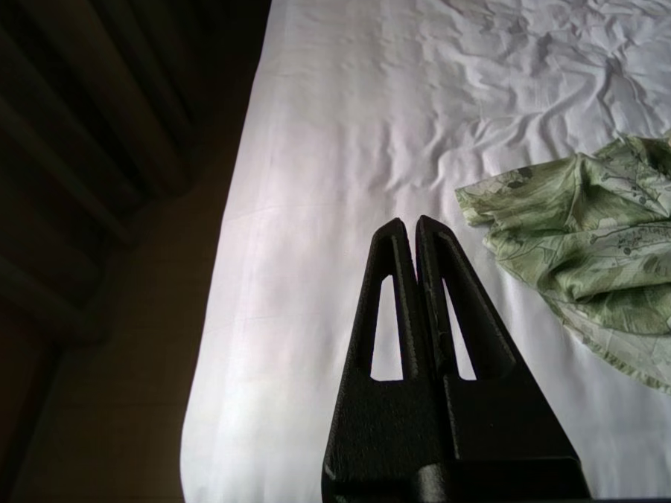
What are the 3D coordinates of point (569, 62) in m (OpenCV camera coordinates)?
(0.366, -0.296, 0.723)

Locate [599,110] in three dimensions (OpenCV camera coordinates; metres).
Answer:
(0.376, -0.201, 0.657)

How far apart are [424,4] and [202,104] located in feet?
3.718

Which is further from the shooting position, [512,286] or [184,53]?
[184,53]

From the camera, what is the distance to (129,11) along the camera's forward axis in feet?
4.755

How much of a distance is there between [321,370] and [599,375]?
284mm

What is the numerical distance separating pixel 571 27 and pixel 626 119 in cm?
23.4

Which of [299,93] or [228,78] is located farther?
[228,78]

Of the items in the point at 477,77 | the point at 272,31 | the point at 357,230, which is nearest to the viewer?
the point at 357,230

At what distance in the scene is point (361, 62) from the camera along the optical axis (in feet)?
2.608

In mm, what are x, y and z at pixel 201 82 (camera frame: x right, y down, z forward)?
(-481, -612, 1782)

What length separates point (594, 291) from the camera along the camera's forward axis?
0.475 metres

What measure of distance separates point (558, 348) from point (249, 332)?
33.6cm

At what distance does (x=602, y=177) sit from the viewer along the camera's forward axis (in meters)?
0.522

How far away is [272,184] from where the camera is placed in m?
0.672

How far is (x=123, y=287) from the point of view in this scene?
154.8 cm

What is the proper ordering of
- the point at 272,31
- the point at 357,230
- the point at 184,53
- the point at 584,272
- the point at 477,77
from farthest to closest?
the point at 184,53, the point at 272,31, the point at 477,77, the point at 357,230, the point at 584,272

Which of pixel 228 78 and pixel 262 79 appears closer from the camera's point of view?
pixel 262 79

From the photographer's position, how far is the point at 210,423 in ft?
1.674

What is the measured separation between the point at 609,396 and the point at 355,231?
0.334 m

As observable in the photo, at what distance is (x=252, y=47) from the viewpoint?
1916 millimetres

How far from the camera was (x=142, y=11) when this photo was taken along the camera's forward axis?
149.8 centimetres

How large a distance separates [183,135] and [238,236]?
1199mm
